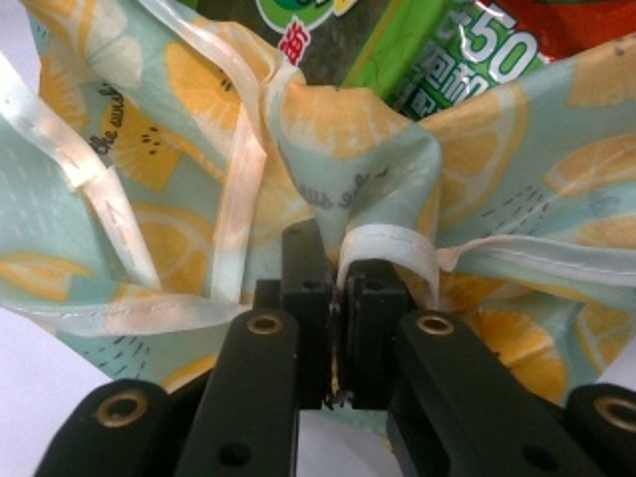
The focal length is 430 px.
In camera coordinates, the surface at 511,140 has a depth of 94 millimeters.
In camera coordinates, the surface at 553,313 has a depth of 104 millimeters.
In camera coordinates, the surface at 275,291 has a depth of 86 millimeters.
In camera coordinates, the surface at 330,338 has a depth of 82 millimeters.
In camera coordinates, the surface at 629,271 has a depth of 98 millimeters.
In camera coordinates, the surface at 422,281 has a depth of 88 millimeters.
